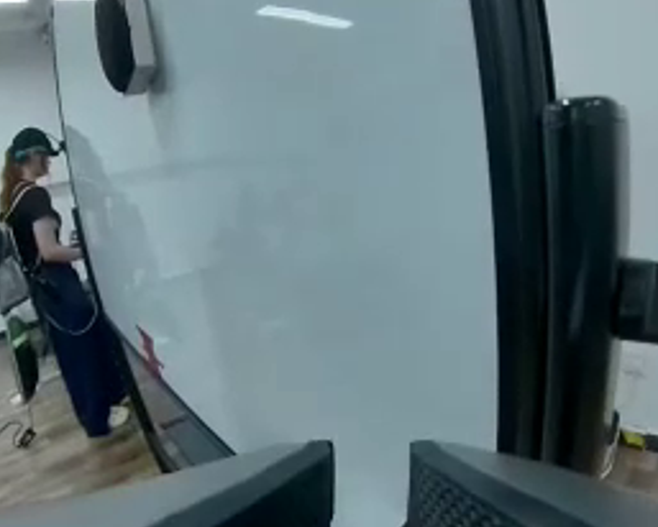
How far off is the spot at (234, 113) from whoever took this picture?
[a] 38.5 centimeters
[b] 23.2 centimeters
b
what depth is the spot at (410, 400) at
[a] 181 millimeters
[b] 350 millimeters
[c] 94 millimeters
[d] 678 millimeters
a
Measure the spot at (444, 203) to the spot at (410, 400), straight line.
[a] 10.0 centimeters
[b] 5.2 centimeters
a
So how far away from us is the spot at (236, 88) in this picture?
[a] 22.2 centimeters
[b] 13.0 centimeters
a
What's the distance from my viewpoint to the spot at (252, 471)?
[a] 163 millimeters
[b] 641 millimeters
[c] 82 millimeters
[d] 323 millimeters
c
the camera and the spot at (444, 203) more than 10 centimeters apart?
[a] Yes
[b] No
a
